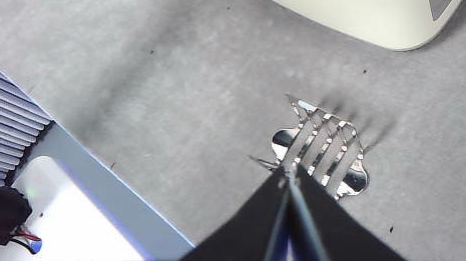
1. Gripper needs to go left or right to reach the rack at column 322, row 147? Answer in a sentence.
To grasp the rack at column 322, row 147, the jaws have to slide right.
2. how far forward must the claw go to be level with the rack at column 322, row 147
Answer in a sentence.
For the fingertips to be even with the rack at column 322, row 147, the arm must advance 30.8 centimeters.
